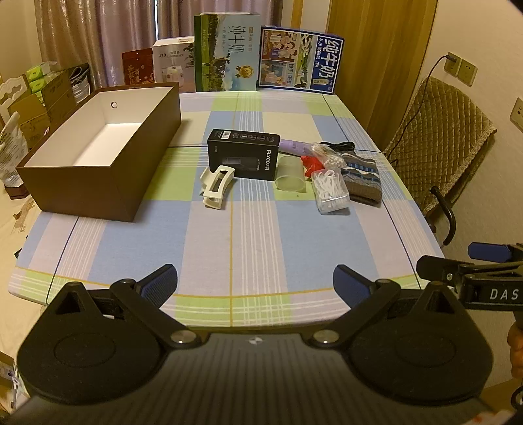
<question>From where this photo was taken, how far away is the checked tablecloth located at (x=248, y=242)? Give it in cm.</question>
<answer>36.0</answer>
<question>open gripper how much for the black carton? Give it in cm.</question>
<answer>8.7</answer>
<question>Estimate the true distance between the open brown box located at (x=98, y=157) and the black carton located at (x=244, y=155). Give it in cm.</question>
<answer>35.2</answer>
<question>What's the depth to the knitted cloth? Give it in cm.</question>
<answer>44.1</answer>
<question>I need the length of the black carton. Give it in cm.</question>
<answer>12.4</answer>
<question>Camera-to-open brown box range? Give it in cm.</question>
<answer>47.7</answer>
